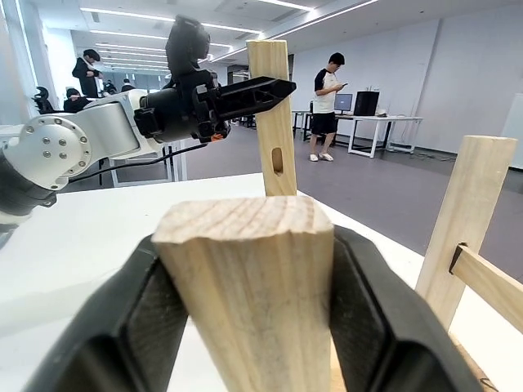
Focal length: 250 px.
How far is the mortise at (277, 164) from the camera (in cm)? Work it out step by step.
Real span ≈ 2.5 cm
Edge pixels: (276, 148), (278, 175)
Apparent span = √((278 − 276)² + (175 − 148)²) = 27 px
Depth = focal length × real span / apparent span = 250 × 2.5 / 27 = 23.1 cm
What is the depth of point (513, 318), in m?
0.159
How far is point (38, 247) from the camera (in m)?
0.436
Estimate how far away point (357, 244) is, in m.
0.071
